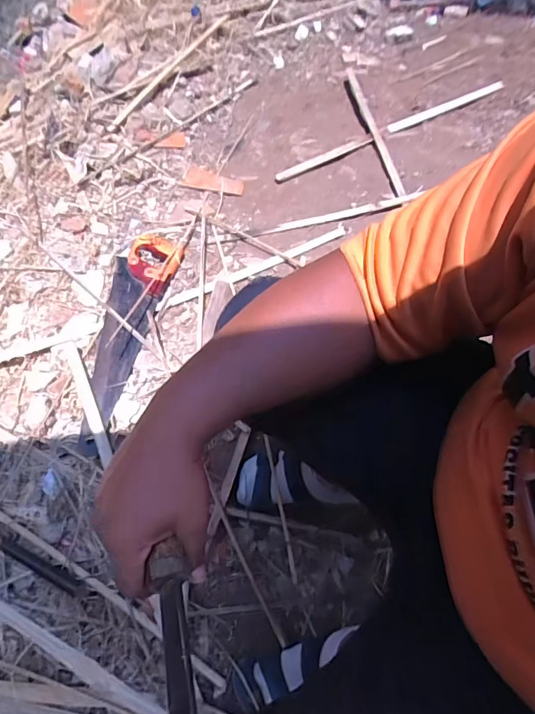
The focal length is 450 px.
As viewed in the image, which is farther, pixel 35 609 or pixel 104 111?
pixel 104 111

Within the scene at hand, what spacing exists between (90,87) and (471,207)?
4.328 feet

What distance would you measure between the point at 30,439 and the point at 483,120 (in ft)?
4.459

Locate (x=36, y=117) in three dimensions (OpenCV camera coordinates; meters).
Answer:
(-0.621, -0.644, 1.208)

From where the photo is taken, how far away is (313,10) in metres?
1.425

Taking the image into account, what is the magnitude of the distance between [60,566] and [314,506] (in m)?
0.431

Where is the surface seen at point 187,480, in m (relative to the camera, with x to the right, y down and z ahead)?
(-0.061, 0.093, 0.338)

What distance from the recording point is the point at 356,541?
29.84 inches

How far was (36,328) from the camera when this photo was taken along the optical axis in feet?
3.090

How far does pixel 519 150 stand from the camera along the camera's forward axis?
11.16 inches

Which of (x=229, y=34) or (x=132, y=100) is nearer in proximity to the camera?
(x=132, y=100)

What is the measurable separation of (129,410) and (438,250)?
0.663 m

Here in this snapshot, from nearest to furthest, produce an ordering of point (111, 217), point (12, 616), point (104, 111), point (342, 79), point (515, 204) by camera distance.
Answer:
point (515, 204)
point (12, 616)
point (111, 217)
point (104, 111)
point (342, 79)

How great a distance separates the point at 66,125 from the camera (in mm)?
1145

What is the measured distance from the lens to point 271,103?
4.212 ft

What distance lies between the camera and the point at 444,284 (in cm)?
33.1

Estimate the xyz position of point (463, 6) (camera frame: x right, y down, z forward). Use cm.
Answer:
(62.7, -112.0, 143.6)

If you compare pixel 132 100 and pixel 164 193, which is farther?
pixel 132 100

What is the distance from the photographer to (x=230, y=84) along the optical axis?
1319 millimetres

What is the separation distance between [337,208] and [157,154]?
496 millimetres

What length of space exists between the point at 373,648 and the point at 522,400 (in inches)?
10.56

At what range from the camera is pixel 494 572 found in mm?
344

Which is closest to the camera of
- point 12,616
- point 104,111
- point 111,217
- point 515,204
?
point 515,204
